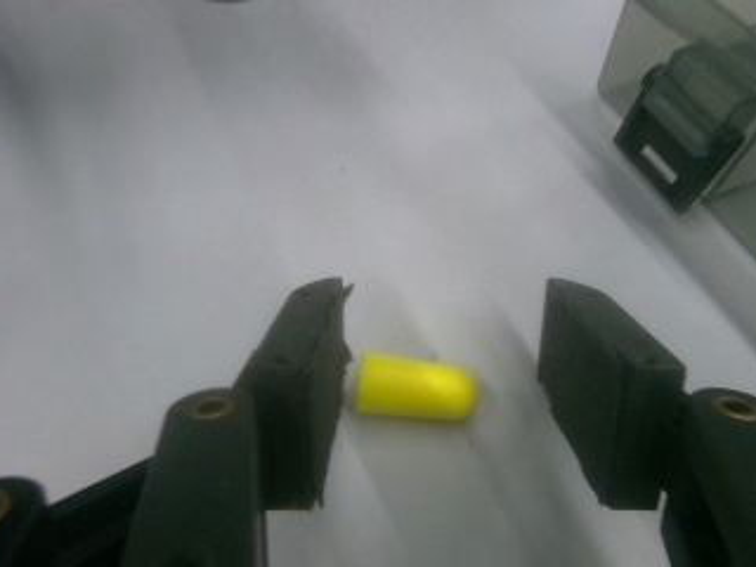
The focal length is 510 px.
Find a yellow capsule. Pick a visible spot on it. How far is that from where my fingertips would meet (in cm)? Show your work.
Where the fingertips would meet: at (439, 323), depth: about 11.2 cm
Yellow capsule: at (407, 388), depth: about 10.2 cm
Forward = object depth - fingertip depth = 10.2 - 11.2 = -1.0 cm
Right of the fingertips: about -0.7 cm
Down from the fingertips: about 1.2 cm
Distance = sqrt(forward^2 + right^2 + down^2) = sqrt((-1.0)^2 + (-0.7)^2 + 1.2^2) = 1.7 cm
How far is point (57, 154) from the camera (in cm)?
15.0
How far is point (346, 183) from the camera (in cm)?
14.2
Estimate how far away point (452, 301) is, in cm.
12.3
